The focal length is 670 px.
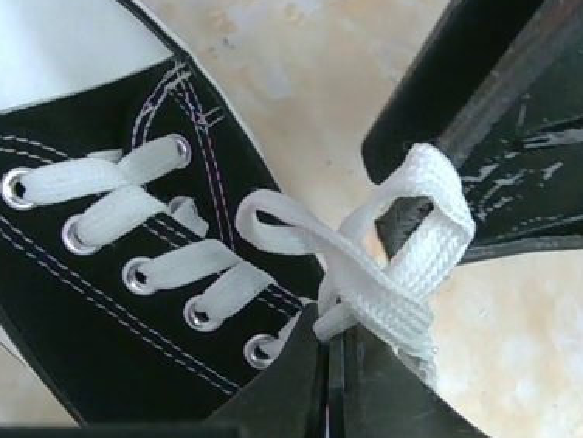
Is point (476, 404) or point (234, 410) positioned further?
point (476, 404)

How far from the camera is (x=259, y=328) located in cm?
16.4

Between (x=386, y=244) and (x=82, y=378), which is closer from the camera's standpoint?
(x=386, y=244)

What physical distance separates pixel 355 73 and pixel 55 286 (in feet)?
0.466

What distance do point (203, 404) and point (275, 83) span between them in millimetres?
121

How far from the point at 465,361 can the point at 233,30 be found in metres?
0.145

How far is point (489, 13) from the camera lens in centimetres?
14.6

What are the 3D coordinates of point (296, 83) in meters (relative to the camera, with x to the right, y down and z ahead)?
(0.002, -0.049, 0.244)

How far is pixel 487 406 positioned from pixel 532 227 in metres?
0.130

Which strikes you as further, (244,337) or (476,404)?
(476,404)

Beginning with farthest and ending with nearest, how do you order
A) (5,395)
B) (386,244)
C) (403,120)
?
1. (5,395)
2. (403,120)
3. (386,244)

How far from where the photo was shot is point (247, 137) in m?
0.206

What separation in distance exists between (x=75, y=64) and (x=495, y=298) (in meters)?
0.171

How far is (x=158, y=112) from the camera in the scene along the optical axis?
0.592ft

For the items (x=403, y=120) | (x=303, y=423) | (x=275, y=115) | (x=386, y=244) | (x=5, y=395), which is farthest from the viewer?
(x=275, y=115)

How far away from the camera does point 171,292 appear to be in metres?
0.162

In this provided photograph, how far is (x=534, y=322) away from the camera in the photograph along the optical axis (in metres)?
0.258

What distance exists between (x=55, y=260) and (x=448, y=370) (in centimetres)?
14.3

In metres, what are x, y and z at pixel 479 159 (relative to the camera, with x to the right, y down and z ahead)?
(0.036, -0.011, 0.125)

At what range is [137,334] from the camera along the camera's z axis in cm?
16.4

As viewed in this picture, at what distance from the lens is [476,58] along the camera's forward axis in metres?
0.152

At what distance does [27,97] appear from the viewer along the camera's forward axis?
6.50 inches

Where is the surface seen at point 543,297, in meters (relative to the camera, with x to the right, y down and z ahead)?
(0.102, 0.032, 0.264)
